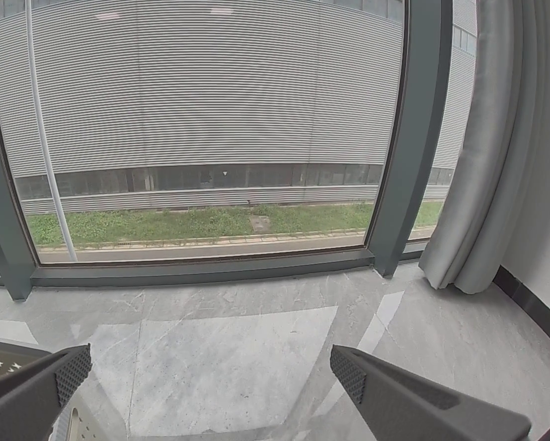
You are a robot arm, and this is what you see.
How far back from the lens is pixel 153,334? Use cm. The camera is 68.4 cm from pixel 153,334.
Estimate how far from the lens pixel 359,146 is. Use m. About 0.978 m.
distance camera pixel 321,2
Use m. About 0.694 m from the camera.
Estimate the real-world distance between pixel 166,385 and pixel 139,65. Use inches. Estimated: 35.2 in.
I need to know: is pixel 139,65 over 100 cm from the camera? no
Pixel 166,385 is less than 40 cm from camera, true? no
